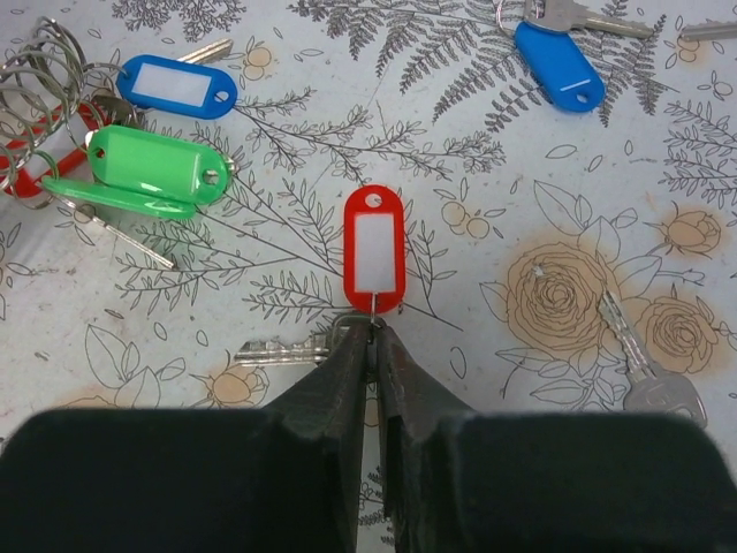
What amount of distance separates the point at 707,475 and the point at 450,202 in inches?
5.63

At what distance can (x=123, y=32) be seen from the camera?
0.625 ft

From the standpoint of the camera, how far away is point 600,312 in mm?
156

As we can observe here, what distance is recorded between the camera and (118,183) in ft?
0.526

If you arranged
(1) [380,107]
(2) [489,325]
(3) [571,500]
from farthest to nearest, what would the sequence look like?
(1) [380,107]
(2) [489,325]
(3) [571,500]

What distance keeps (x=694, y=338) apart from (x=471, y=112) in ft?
0.376

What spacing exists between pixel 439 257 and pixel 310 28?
113 mm

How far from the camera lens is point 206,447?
0.033 metres

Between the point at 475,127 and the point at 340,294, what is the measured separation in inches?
3.31

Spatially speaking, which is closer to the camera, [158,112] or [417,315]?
[417,315]

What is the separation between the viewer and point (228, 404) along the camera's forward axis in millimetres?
151

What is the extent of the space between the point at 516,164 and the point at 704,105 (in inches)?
3.15

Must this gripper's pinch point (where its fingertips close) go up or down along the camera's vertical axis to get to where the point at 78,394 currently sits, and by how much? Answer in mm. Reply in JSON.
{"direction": "down", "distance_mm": 20}

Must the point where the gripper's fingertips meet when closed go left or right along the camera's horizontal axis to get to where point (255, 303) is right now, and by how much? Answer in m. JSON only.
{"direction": "left", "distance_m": 0.041}

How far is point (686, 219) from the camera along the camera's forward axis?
0.538 ft

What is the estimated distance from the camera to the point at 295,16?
19.1cm

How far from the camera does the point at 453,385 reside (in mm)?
152

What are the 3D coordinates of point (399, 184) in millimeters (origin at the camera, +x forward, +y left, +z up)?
(170, -10, 36)

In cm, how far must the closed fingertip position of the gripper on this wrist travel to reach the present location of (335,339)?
1.4

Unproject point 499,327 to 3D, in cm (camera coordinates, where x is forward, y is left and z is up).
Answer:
(15.6, -4.4, -1.6)

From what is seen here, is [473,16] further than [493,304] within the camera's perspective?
Yes

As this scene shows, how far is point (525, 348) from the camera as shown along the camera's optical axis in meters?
0.154

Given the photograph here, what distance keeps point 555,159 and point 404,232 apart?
6.5 cm

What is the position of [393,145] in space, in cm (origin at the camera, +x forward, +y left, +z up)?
(17.4, -0.8, 5.3)

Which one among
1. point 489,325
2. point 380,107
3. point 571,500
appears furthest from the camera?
point 380,107

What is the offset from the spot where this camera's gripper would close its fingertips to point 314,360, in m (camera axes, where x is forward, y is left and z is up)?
(0.005, 0.019, -0.008)

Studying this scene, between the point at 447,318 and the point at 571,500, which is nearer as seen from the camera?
the point at 571,500
